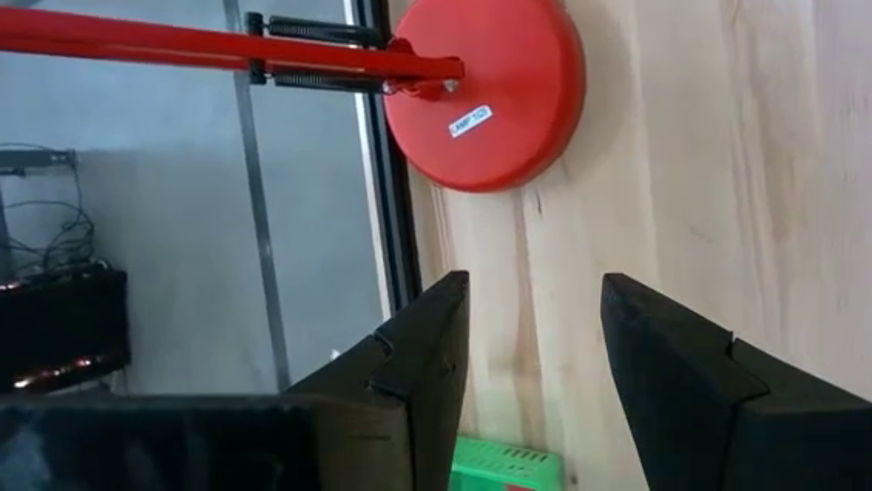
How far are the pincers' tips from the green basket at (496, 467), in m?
0.272 meters from the fingertips.
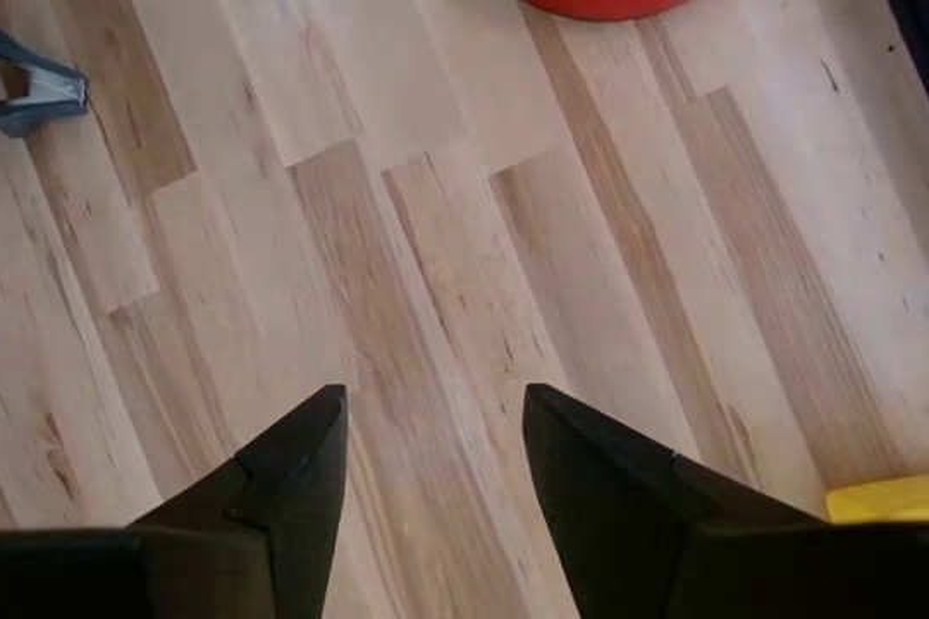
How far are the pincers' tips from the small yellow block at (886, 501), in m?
0.243 meters from the fingertips.
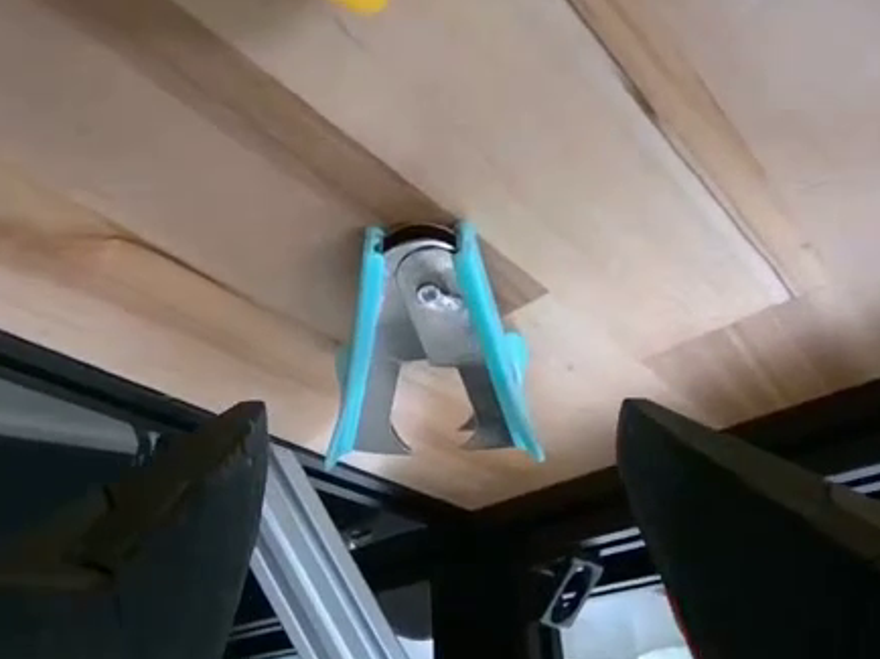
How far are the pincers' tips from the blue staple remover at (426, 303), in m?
0.023 meters from the fingertips.
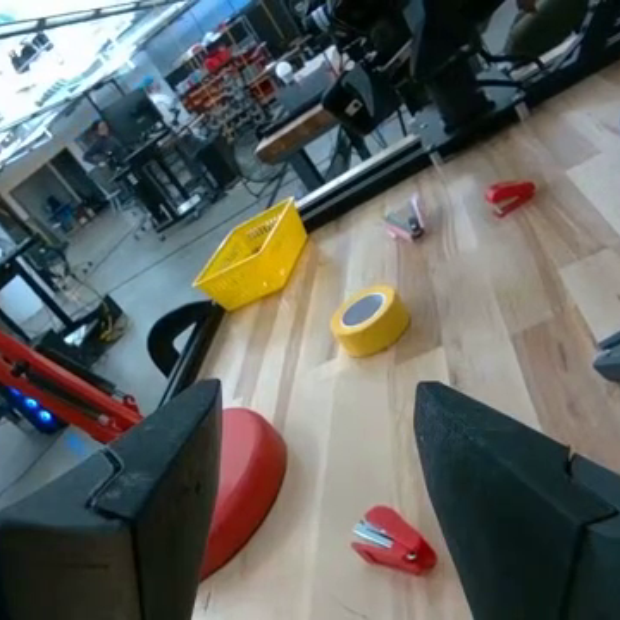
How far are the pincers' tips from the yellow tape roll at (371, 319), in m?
0.333 meters from the fingertips.
